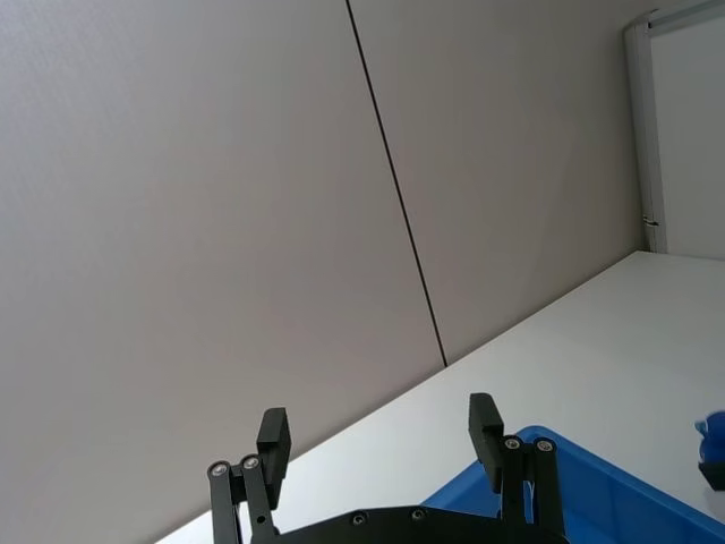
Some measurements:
- The surface at 321,333 vs the surface at 37,421: is the first one nearer the camera? Format: JSON
- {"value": false}
- How far is the surface at 572,41 beyond the surface at 452,406 as seen from the camera, in centimetres? Format: JSON
- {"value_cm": 11.7}
- Which one's further back, the surface at 286,311 or the surface at 229,518? Format: JSON
- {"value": "surface at 286,311"}
- For this image, determine the depth of the surface at 545,219. (in centimetres) Format: JSON
- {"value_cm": 66.3}
